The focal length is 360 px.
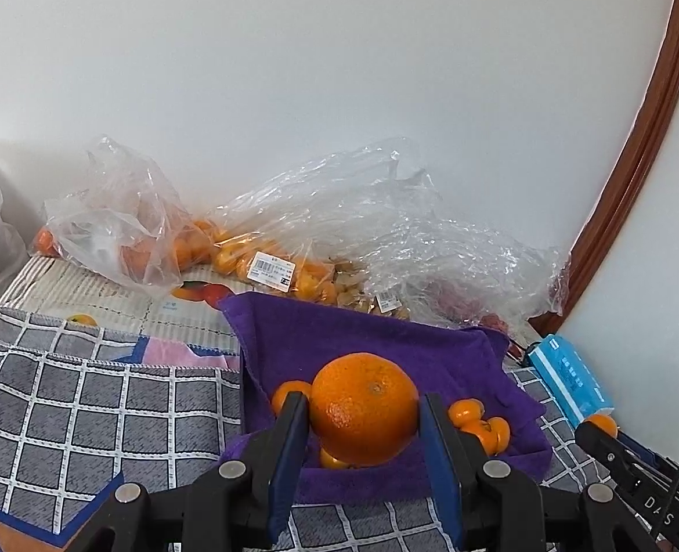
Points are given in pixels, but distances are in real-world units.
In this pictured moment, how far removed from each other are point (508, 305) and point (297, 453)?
1.913 feet

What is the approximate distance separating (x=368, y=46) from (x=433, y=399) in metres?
0.463

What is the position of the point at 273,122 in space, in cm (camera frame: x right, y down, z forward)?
(-9.0, -20.5, 44.0)

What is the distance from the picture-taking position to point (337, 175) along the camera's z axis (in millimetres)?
426

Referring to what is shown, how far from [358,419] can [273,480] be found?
40 millimetres

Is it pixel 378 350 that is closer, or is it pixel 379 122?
pixel 378 350

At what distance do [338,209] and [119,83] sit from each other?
35.4 cm

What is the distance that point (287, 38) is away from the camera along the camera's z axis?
15.06 inches

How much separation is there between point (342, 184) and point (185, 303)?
0.235 metres

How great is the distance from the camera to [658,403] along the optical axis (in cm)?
43.9

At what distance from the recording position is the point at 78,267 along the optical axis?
0.339m

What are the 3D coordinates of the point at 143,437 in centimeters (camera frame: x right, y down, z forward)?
(-14.8, 11.5, 21.6)

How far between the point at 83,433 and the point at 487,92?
0.642 metres

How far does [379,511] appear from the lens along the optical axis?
232 millimetres

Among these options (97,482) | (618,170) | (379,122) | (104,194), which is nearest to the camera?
(97,482)

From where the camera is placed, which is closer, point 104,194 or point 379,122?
point 104,194

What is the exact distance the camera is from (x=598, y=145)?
55.4 cm

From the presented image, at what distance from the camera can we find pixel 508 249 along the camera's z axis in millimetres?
389

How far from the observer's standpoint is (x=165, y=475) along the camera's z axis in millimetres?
197

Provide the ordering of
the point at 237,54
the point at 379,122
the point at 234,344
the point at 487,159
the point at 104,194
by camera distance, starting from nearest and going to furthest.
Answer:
the point at 104,194 < the point at 234,344 < the point at 237,54 < the point at 379,122 < the point at 487,159

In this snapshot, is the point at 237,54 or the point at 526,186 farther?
the point at 526,186

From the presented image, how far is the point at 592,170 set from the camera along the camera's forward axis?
1.918ft

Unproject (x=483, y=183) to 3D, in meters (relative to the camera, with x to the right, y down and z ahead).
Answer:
(0.240, -0.161, 0.554)
